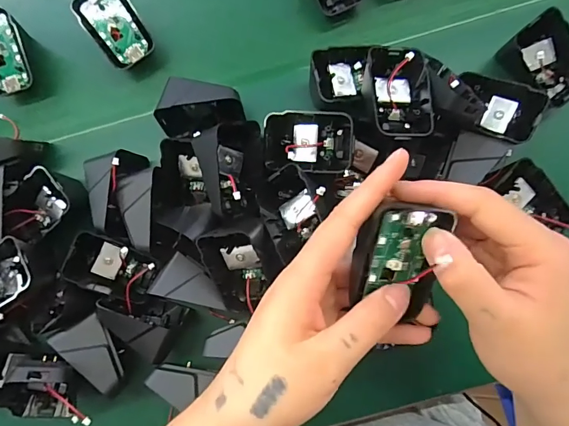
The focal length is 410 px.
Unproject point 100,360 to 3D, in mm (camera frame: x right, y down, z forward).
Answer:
(-142, 114, 318)

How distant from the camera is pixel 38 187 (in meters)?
0.34

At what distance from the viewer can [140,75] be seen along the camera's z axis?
387mm

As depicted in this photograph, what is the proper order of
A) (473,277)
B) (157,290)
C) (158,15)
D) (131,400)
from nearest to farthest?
(473,277)
(157,290)
(131,400)
(158,15)

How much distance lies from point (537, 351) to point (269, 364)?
12.6 centimetres

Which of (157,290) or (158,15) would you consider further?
(158,15)

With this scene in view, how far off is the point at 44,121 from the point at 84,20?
0.337 ft

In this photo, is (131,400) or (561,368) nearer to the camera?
(561,368)

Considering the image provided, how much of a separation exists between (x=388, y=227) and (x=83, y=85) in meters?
0.33

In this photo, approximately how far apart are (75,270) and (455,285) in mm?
280

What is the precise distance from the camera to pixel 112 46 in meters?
0.36

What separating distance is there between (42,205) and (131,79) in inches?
5.46

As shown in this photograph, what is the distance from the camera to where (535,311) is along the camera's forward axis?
19.2 cm

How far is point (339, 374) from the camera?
7.71 inches

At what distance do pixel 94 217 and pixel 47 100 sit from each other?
15.0cm

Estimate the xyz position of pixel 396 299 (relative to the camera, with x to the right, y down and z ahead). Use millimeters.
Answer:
(58, 45, 214)

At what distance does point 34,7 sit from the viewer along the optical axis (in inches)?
15.59

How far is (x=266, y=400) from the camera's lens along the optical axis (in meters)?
0.19

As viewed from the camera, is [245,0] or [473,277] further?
[245,0]

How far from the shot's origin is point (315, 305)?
0.681ft

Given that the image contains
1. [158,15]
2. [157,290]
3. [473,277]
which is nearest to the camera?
[473,277]

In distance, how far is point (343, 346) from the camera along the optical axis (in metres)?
0.20

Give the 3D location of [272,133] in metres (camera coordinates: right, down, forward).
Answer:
(-0.009, -0.062, 0.320)
